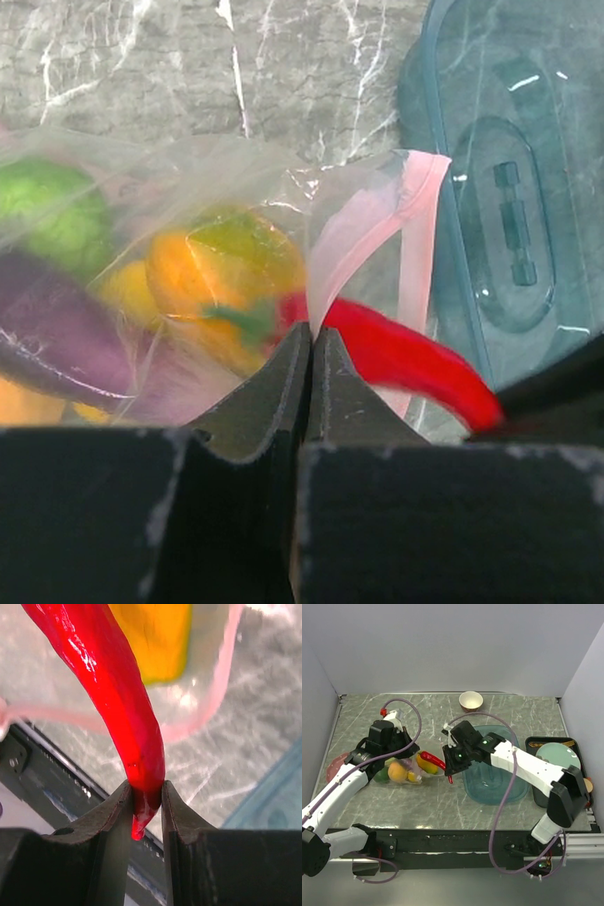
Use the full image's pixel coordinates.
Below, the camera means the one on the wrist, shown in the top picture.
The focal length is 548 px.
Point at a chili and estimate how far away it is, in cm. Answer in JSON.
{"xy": [397, 353], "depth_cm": 19.2}
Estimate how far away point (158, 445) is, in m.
0.033
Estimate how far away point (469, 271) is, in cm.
43.8
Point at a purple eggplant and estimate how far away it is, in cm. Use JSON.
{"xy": [7, 319], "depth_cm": 21.1}
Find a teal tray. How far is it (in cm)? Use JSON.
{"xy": [552, 145], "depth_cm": 48.8}
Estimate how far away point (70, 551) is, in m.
0.029
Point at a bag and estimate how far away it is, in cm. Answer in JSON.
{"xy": [176, 173], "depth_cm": 32.5}
